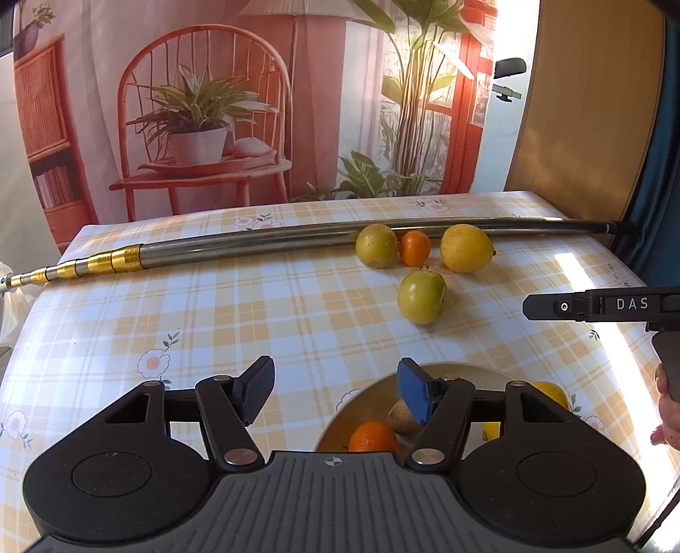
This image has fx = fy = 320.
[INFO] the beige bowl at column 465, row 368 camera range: 23.9 centimetres
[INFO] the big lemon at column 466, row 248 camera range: 34.6 centimetres
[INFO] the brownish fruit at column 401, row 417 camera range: 21.2 centimetres
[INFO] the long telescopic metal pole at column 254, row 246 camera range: 38.3 centimetres
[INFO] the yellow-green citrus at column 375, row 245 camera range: 36.0 centimetres
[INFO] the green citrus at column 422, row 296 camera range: 29.2 centimetres
